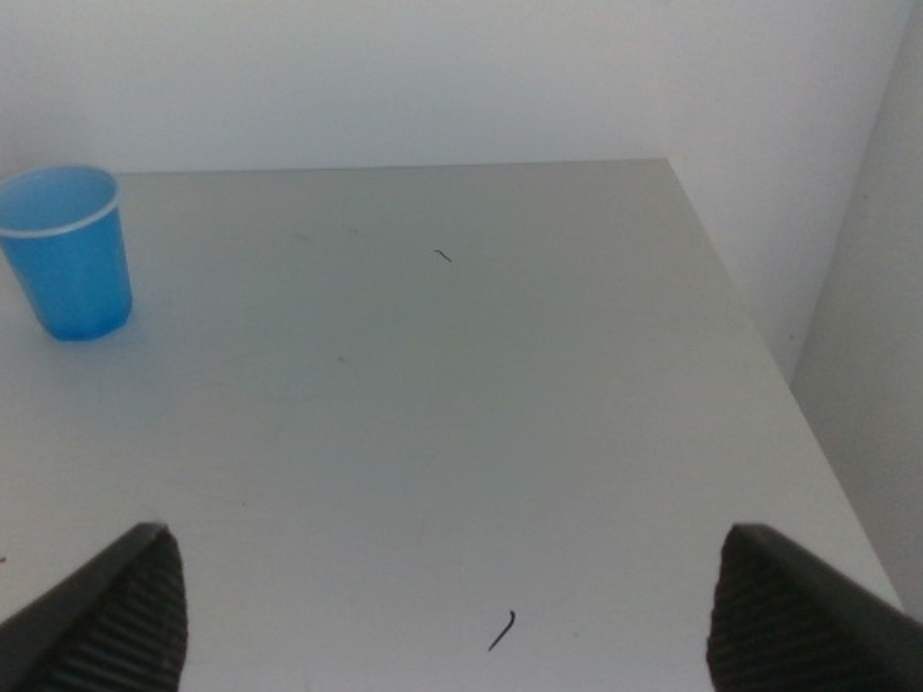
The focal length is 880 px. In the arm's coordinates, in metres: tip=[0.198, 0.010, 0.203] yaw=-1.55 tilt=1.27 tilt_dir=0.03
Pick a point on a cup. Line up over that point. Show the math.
Cup: pixel (63, 252)
Spot straight below the gripper: below the picture
Offset right in the picture ≈ -0.187 m
Offset up in the picture ≈ 0.307 m
Picture right, in the arm's axes = (cos(yaw), sin(yaw)) = (cos(-1.55), sin(-1.55)) = (0.021, -1.000)
Picture up, in the arm's axes = (-sin(yaw), cos(yaw)) = (1.000, 0.021)
Move = offset right × picture right + offset up × picture up = -0.187 × (0.021, -1.000) + 0.307 × (1.000, 0.021) = (0.303, 0.193) m
Target = tip + move = (0.198, 0.010) + (0.303, 0.193) = (0.501, 0.203) m
Distance to move = √(0.303² + 0.193²) = 0.359 m
Lined up before the move (within 0.02 m)? 0.359 ≥ 0.02, so no
